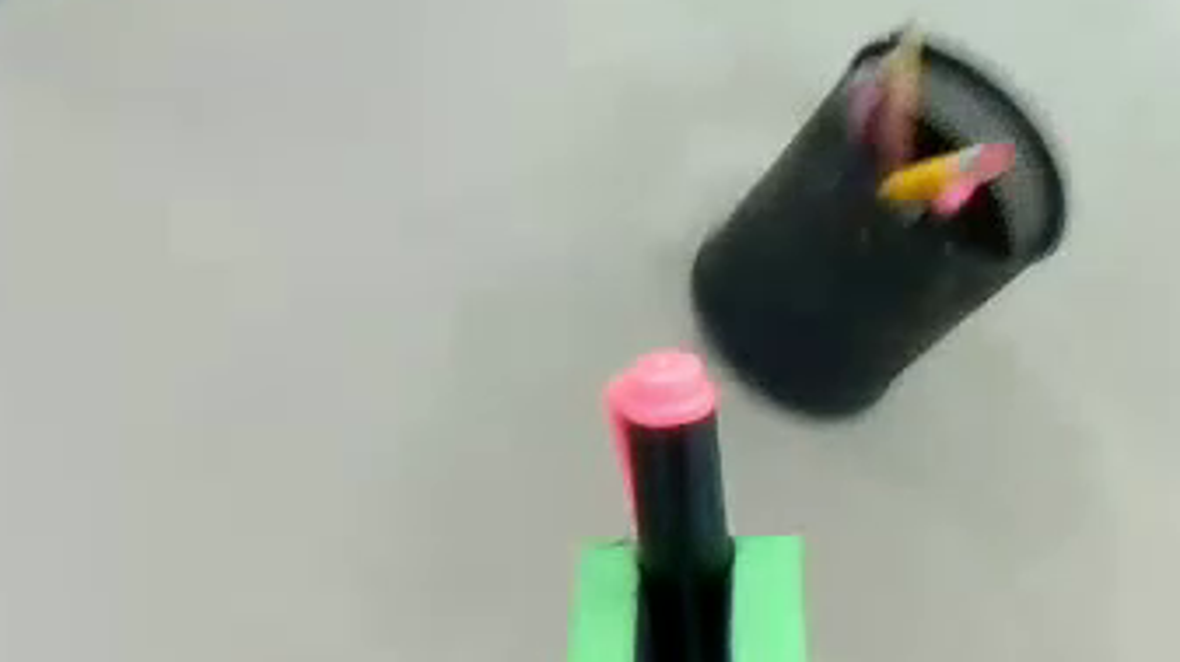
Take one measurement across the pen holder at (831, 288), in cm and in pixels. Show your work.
Actual size: about 7.3 cm
Opposite edges: (779, 157), (969, 312)
Size in the image = sqrt((969 - 779)^2 + (312 - 157)^2) = 245 px
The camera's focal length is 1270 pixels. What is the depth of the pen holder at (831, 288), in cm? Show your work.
Depth = focal length * actual size / size in the image = 1270 * 7.3 / 245 = 37.8 cm
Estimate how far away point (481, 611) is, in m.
0.337
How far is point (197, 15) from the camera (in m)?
0.393
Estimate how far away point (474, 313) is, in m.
0.385
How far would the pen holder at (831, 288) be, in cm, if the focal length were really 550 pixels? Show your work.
Depth = focal length * actual size / size in the image = 550 * 7.3 / 245 = 16.4 cm
